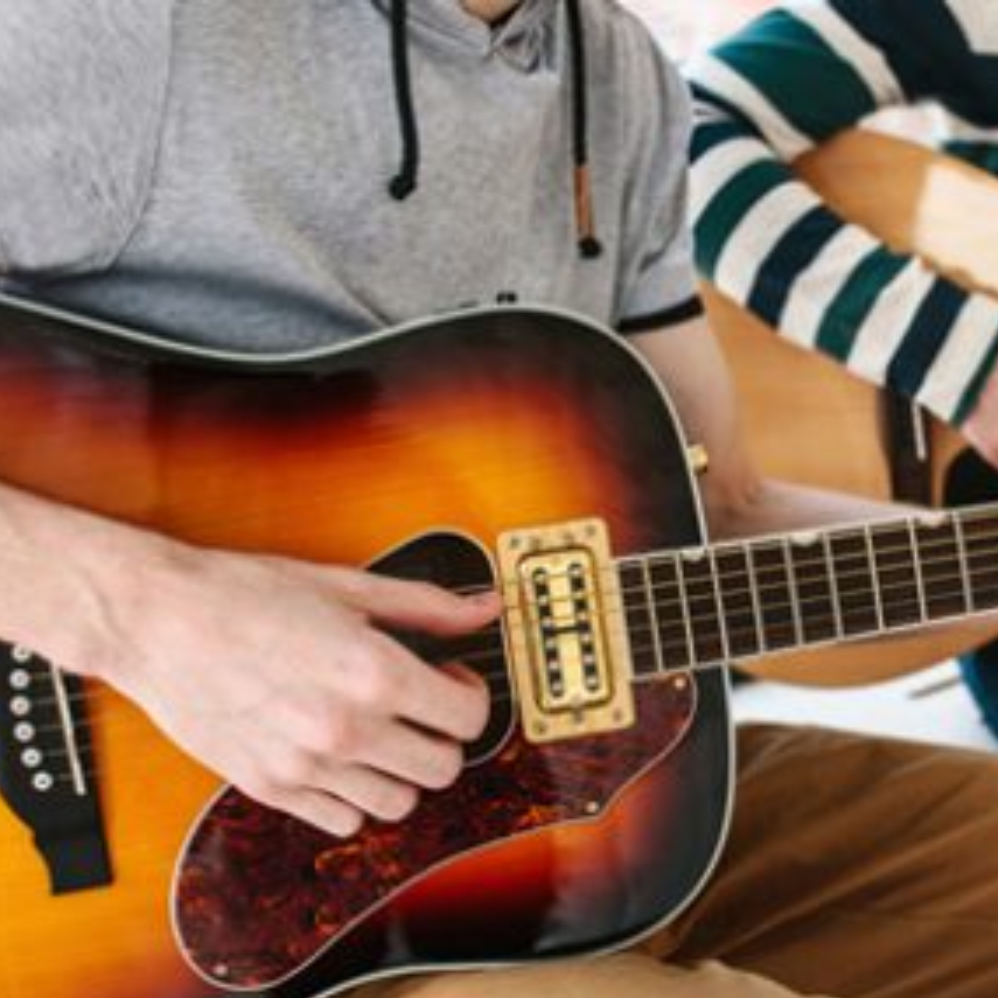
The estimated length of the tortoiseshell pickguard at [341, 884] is 23 cm.
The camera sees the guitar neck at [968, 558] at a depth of 117 cm.
